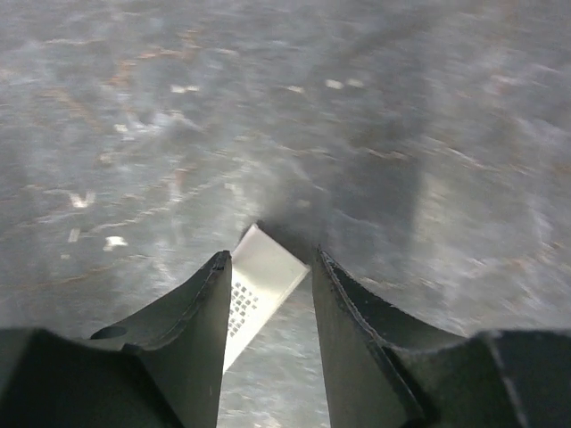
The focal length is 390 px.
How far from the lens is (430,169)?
0.136m

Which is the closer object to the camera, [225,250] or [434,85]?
[434,85]

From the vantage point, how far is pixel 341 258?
152 mm

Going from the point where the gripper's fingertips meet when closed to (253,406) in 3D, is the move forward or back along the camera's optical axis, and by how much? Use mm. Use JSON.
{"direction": "forward", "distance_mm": 30}

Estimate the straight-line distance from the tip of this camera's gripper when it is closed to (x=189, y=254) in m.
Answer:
0.040

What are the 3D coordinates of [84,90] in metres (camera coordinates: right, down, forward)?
(-0.085, -0.052, 0.160)

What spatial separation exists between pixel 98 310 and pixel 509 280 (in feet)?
0.593

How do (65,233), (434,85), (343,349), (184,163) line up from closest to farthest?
(343,349), (434,85), (184,163), (65,233)

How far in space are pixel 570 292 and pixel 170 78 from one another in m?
0.166

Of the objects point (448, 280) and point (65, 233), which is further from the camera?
point (65, 233)

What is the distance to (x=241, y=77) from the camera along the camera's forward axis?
144 mm

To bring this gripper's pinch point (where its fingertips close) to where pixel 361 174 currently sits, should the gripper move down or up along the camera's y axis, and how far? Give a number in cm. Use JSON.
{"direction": "up", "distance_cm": 3.2}

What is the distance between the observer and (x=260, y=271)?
0.157 meters

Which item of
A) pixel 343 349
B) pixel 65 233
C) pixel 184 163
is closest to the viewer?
pixel 343 349

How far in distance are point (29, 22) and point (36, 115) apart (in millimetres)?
38

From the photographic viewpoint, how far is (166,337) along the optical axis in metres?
0.069

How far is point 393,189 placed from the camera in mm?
141

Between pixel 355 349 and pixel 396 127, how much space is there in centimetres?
9.0

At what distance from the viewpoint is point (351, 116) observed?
138mm

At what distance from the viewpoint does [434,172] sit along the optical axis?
136mm

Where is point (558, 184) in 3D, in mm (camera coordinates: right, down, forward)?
(90, -10, 128)

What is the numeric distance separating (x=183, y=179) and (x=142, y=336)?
0.099 meters

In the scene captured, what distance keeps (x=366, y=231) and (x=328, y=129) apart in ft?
0.133

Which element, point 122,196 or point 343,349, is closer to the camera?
point 343,349

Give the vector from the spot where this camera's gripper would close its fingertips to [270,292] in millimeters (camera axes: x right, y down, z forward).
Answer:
(0, 15, 9)

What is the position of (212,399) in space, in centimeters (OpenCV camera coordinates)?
(-1.9, 4.9, 10.2)

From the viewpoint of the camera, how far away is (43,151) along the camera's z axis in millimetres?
172
